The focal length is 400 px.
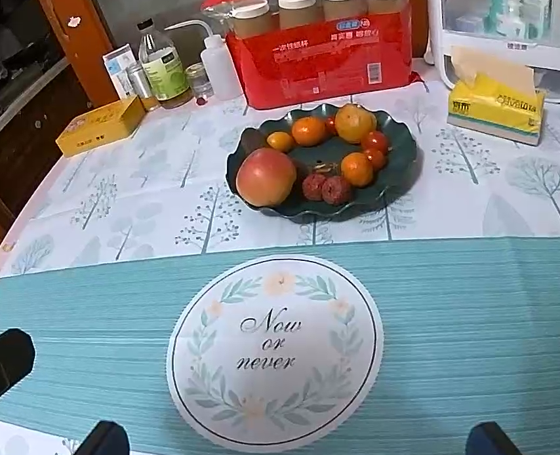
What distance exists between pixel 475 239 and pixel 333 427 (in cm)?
24.1

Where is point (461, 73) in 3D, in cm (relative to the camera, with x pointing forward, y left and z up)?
(51.0, -25.5, 23.5)

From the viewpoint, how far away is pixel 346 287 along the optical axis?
1.236 ft

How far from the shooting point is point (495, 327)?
0.31 metres

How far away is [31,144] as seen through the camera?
4.962 ft

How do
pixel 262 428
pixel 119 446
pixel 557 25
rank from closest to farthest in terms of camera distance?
pixel 119 446, pixel 262 428, pixel 557 25

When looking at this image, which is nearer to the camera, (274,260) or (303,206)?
(274,260)

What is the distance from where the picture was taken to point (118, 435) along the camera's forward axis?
0.319 ft

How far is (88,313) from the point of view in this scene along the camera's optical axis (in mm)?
436

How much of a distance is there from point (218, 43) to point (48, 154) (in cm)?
132.9

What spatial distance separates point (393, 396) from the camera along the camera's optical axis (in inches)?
11.41

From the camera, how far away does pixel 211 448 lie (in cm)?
29.1

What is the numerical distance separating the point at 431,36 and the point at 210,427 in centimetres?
67.0

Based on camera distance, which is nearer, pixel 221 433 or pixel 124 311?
pixel 221 433

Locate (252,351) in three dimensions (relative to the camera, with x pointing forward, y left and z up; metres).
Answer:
(0.351, 0.026, -0.111)

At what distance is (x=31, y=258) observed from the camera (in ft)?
1.83

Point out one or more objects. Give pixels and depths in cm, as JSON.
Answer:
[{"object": "yellow tissue pack", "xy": [496, 109], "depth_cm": 47.7}, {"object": "dark green wavy plate", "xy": [401, 165], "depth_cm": 46.3}, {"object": "white storage box", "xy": [509, 1], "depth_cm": 49.8}, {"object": "big apple", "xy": [267, 178], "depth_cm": 42.7}, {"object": "yellow tin", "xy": [100, 124], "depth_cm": 73.9}, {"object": "yellow-orange fruit", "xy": [355, 122], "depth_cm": 50.3}]

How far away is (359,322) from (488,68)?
421mm
